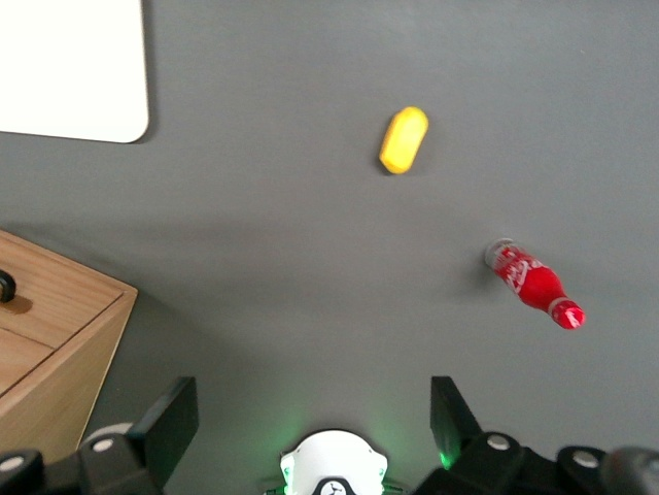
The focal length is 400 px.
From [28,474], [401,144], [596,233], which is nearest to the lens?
[28,474]

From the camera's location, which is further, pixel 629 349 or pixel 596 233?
pixel 629 349

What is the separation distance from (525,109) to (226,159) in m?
0.397

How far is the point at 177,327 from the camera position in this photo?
61.2 centimetres

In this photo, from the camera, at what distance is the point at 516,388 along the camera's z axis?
664mm

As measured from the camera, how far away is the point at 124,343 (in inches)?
24.42

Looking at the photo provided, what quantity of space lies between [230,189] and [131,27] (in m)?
0.221

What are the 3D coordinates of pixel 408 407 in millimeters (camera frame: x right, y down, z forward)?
(126, 272, 673)

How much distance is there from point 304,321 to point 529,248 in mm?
352

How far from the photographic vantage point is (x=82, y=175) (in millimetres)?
530

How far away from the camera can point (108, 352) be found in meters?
0.575

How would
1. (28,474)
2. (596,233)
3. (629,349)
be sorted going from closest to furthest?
(28,474) → (596,233) → (629,349)

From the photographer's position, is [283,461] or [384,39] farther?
[283,461]

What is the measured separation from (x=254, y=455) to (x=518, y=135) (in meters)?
0.671

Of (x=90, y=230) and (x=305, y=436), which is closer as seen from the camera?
(x=90, y=230)

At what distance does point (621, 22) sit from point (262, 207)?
504mm

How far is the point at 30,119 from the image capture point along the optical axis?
0.504 metres

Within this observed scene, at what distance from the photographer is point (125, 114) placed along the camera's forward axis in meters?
0.503

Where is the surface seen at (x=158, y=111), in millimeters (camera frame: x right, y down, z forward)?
(-225, -174, 505)

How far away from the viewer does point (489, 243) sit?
57.4 centimetres

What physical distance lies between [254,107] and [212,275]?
0.246 meters

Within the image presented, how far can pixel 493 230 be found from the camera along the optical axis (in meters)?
0.567

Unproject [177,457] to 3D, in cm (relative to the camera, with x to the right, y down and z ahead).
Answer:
(-4.8, 6.5, 12.1)
